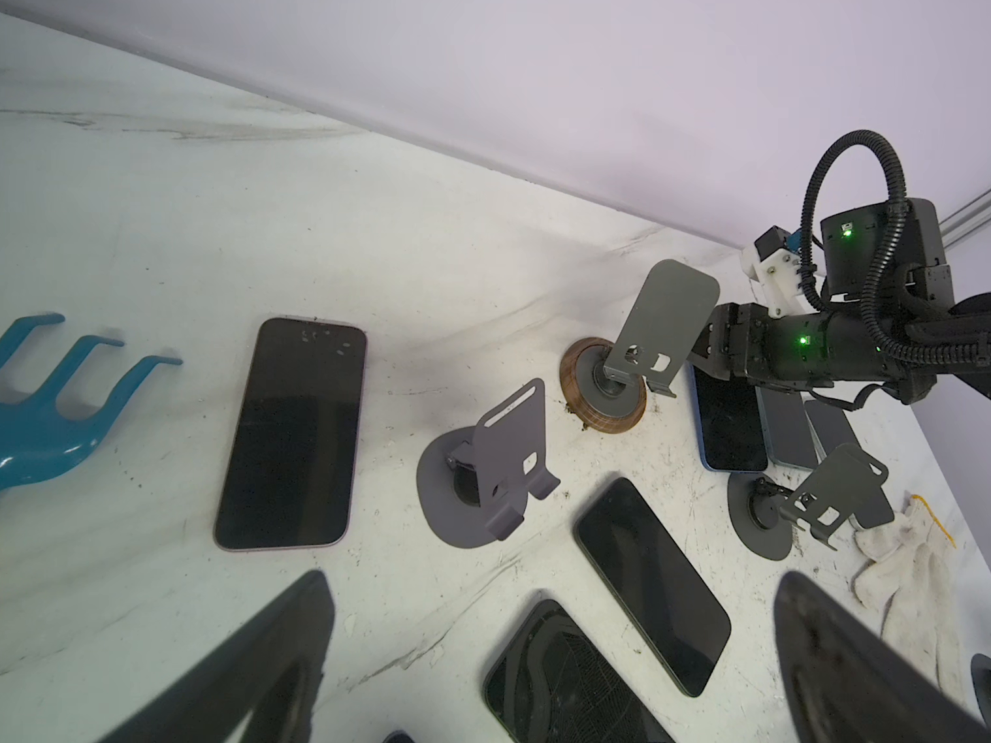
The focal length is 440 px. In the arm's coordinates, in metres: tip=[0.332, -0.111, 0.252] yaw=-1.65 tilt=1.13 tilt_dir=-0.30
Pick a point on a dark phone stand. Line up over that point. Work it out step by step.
Dark phone stand: pixel (479, 469)
Spot straight below the gripper: (396, 649)
Error right in the image ≈ 0.017 m
Error up in the image ≈ 0.078 m
Image right, in the arm's axes = (cos(yaw), sin(yaw)) = (cos(-1.65), sin(-1.65)) = (-0.079, -0.997)
Image up, in the arm's axes = (-sin(yaw), cos(yaw)) = (0.997, -0.079)
Move = error right × image right + error up × image up = 0.017 × (-0.079, -0.997) + 0.078 × (0.997, -0.079) = (0.076, -0.023) m
Goal = tip + move = (0.332, -0.111) + (0.076, -0.023) = (0.408, -0.134) m
Length of the move = √(0.076² + (-0.023)²) = 0.079 m
Lined up to begin with (within 0.02 m)? 0.079 ≥ 0.02, so no
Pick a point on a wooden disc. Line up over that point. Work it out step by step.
Wooden disc: pixel (601, 422)
Spot straight below the gripper: (396, 649)
Error right in the image ≈ 0.145 m
Error up in the image ≈ 0.166 m
Image right, in the arm's axes = (cos(yaw), sin(yaw)) = (cos(-1.65), sin(-1.65)) = (-0.079, -0.997)
Image up, in the arm's axes = (-sin(yaw), cos(yaw)) = (0.997, -0.079)
Move = error right × image right + error up × image up = 0.145 × (-0.079, -0.997) + 0.166 × (0.997, -0.079) = (0.154, -0.158) m
Goal = tip + move = (0.332, -0.111) + (0.154, -0.158) = (0.486, -0.269) m
Length of the move = √(0.154² + (-0.158)²) = 0.221 m
Lined up to begin with (within 0.02 m)? 0.221 ≥ 0.02, so no
